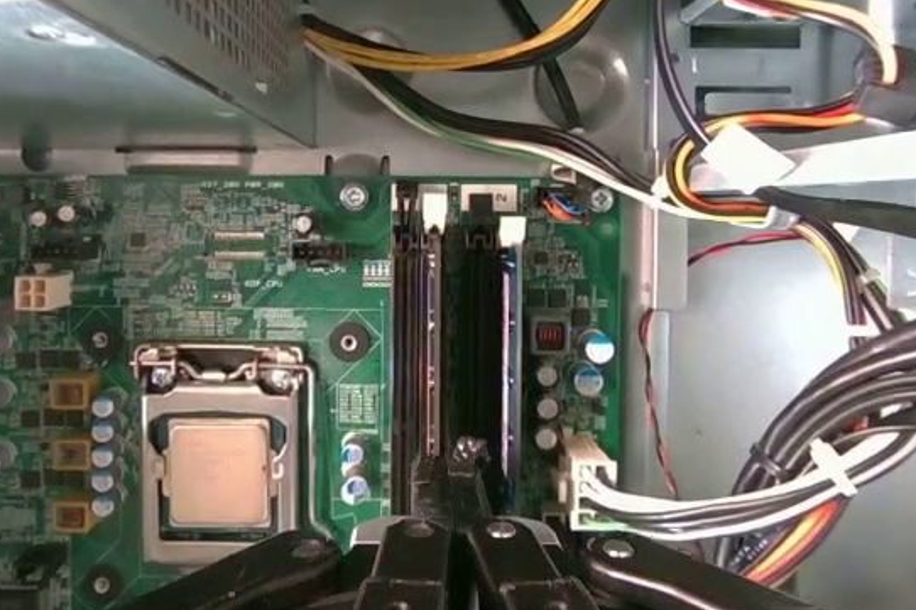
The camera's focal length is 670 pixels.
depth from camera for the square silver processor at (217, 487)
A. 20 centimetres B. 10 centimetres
A.
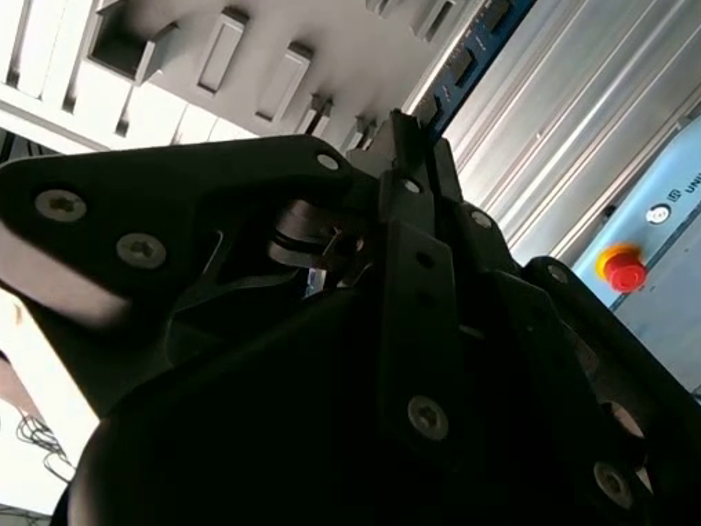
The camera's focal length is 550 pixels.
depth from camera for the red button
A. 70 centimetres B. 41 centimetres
B.
